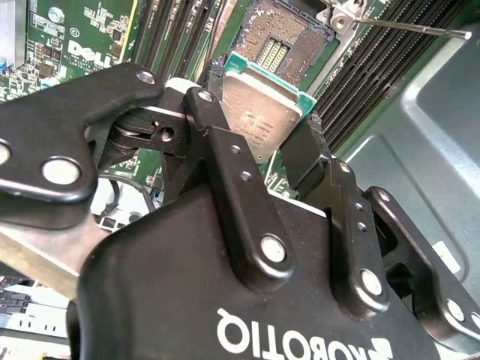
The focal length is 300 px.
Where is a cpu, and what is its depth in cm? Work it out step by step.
Pixel: (259, 112)
Endpoints: (224, 77), (289, 133)
Span in the image = sqrt((289 - 224)^2 + (133 - 77)^2) = 86 px
True span: about 3.8 cm
Depth = focal length * true span / span in the image = 300 * 3.8 / 86 = 13.3 cm
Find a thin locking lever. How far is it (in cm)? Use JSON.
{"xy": [405, 28], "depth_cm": 13.2}
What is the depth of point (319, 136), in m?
0.123
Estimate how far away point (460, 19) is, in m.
0.172
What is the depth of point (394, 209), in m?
0.102
